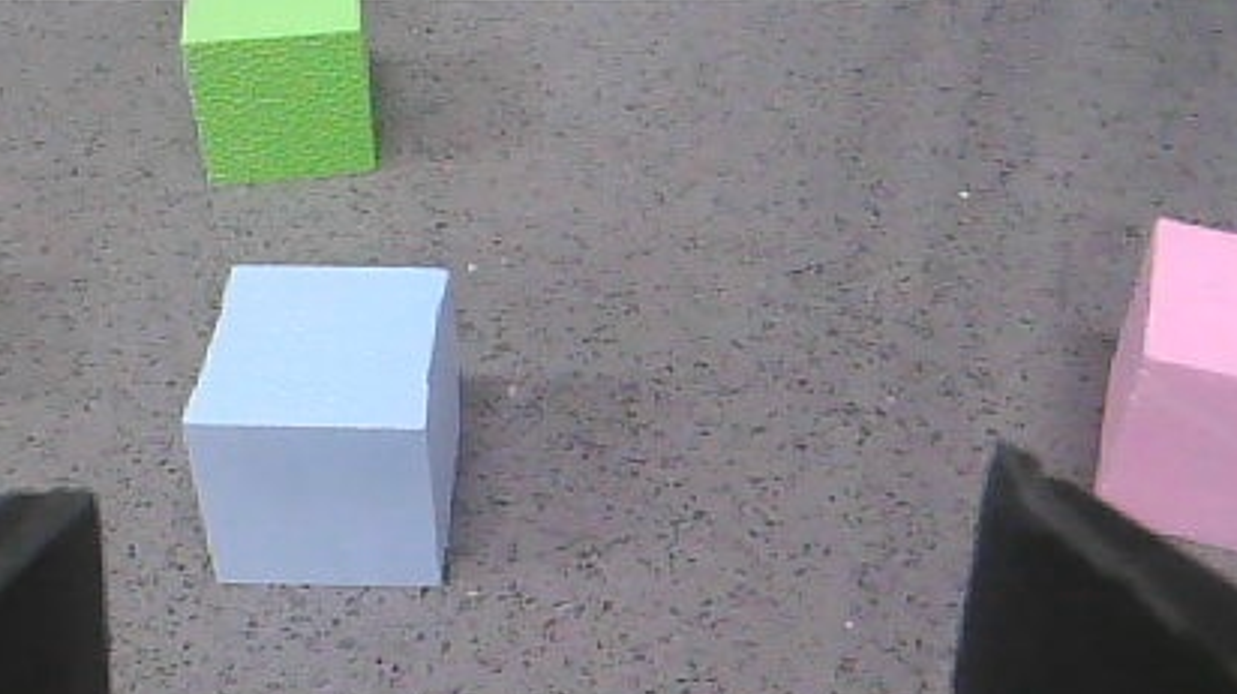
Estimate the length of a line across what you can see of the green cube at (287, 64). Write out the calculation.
Actual size ≈ 6.0 cm
Edges: (189, 74), (366, 57)
Size in pixels = √((366 − 189)² + (74 − 57)²) = 178 px
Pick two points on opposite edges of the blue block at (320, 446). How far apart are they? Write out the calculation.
Actual size ≈ 8.3 cm
Edges: (318, 584), (324, 268)
Size in pixels = √((324 − 318)² + (584 − 268)²) = 316 px
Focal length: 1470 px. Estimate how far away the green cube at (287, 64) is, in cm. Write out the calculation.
Distance from the camera = focal length × actual size ÷ size in pixels = 1470 × 6.0 ÷ 178 = 49.6 cm
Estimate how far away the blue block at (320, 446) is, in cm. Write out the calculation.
Distance from the camera = focal length × actual size ÷ size in pixels = 1470 × 8.3 ÷ 316 = 38.6 cm
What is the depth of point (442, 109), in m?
0.572
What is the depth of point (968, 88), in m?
0.572
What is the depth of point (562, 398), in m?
0.444
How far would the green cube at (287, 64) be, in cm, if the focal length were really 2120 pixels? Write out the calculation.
Distance from the camera = focal length × actual size ÷ size in pixels = 2120 × 6.0 ÷ 178 = 71.5 cm
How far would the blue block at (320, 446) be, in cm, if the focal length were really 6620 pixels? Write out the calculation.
Distance from the camera = focal length × actual size ÷ size in pixels = 6620 × 8.3 ÷ 316 = 173.9 cm
